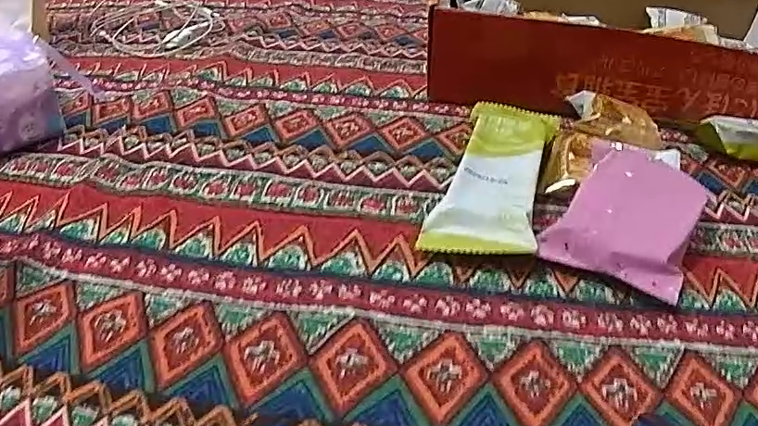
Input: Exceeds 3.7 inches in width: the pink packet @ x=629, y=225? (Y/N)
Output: N
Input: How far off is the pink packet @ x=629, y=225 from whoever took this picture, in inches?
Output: 13.1 inches
